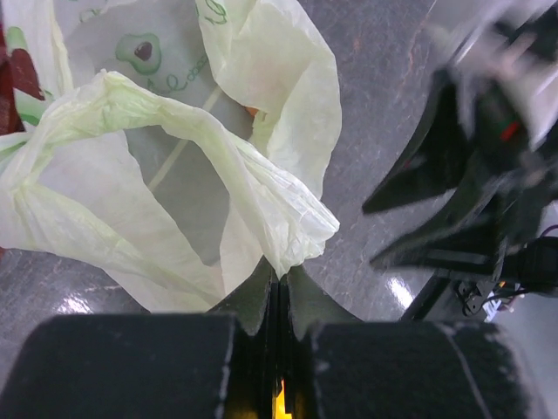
Query: Depth to the point at 397,32, please.
Result: It's roughly 555 millimeters from the lens.
Query: What is the true 3D distance from the point at 430,112 to the point at 35,297?
Result: The distance is about 374 millimeters.
Query: I'm trying to tell which is farther from the camera, the point at 293,196 or the point at 35,297.
Result: The point at 35,297 sits farther back.
Query: The point at 423,73 closer than 400 millimeters to the lens?
Result: no
Query: For this image, determine the depth of the point at 430,112.
Result: Maybe 214 millimeters.
Query: Distance from the point at 423,73 to the point at 470,58?
Result: Somewhere around 448 millimeters.
